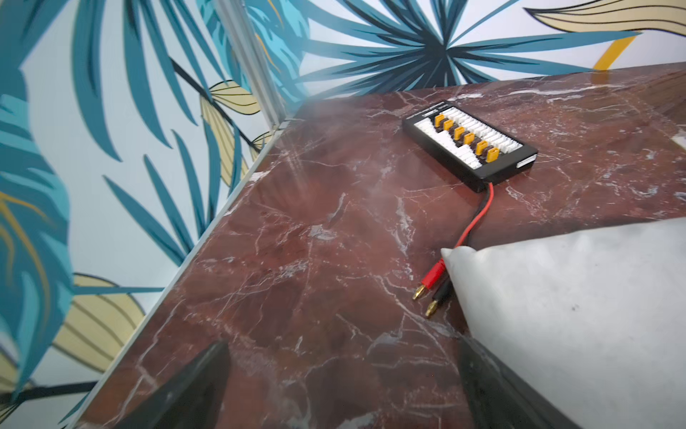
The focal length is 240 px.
Distance (the bag at pixel 576,296, the surface at 248,297): 23.2 centimeters
3D dist the surface at 317,126 to the surface at 238,173: 16.3 centimeters
range to the surface at 102,21: 24.6 centimeters
